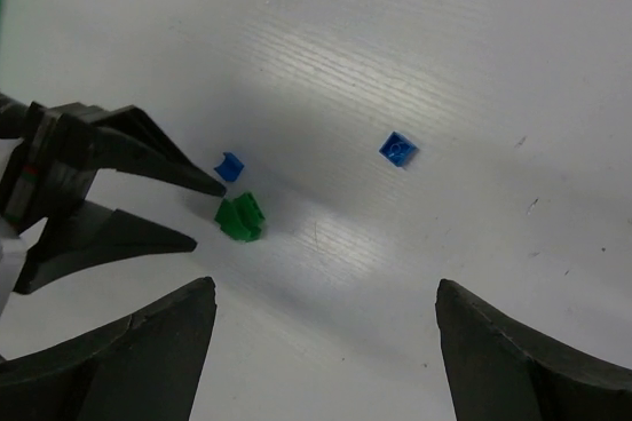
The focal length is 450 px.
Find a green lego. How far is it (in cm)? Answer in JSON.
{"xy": [241, 216], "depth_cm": 33.0}
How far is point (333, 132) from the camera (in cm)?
30.3
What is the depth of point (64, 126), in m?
0.20
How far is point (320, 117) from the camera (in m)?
0.31
